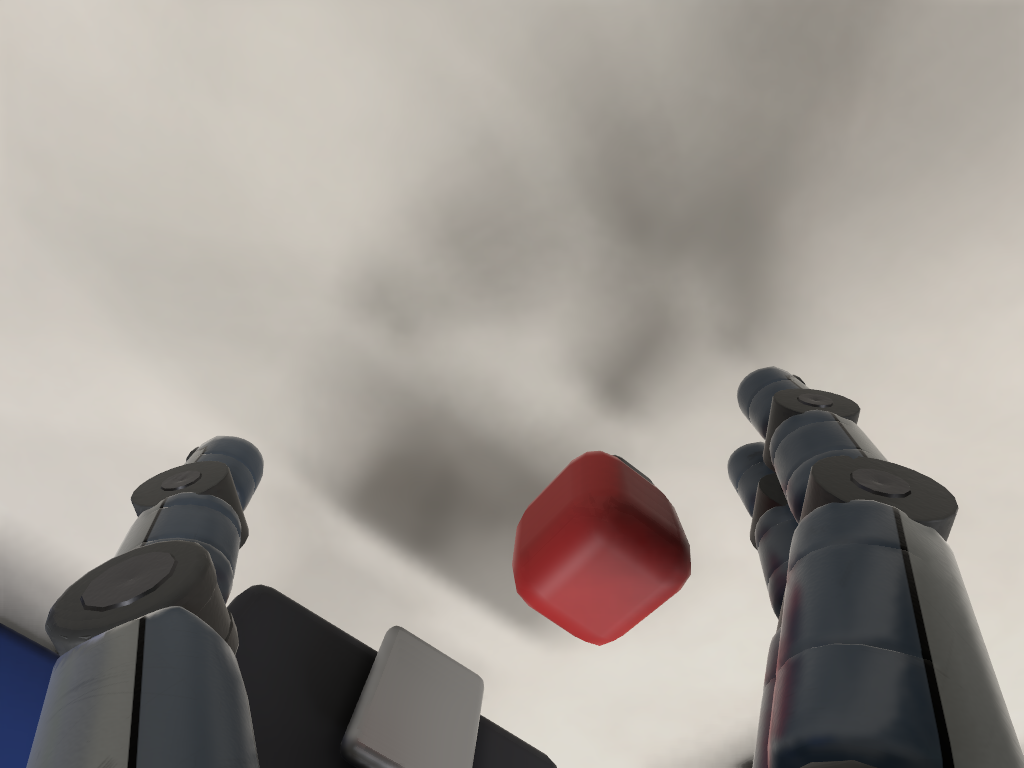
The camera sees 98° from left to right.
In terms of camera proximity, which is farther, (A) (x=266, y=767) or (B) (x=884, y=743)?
(A) (x=266, y=767)

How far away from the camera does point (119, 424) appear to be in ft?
0.725

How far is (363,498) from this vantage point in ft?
0.731

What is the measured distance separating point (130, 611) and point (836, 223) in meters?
0.218

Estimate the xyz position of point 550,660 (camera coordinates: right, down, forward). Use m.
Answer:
(0.021, 0.154, 0.249)

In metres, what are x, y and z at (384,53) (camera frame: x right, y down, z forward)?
(-0.044, -0.115, 0.156)

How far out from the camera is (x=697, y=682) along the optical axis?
0.245m

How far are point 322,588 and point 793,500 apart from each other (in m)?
0.245

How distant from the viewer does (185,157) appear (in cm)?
17.5

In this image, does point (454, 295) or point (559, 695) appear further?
point (559, 695)

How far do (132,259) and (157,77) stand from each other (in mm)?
72

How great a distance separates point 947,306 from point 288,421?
0.276 m

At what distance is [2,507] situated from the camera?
0.811ft

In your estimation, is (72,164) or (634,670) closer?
(72,164)

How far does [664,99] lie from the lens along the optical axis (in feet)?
0.504

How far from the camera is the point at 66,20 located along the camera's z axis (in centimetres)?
16.2

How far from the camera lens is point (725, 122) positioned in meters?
0.154

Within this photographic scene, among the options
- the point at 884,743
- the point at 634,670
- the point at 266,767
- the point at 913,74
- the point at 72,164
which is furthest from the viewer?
the point at 634,670

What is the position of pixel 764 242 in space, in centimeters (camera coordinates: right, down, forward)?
(9.4, -5.2, 16.6)

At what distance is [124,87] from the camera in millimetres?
168

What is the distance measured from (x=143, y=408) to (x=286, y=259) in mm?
110

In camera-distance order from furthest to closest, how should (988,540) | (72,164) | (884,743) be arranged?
(988,540) > (72,164) > (884,743)

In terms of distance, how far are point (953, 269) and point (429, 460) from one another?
220 mm
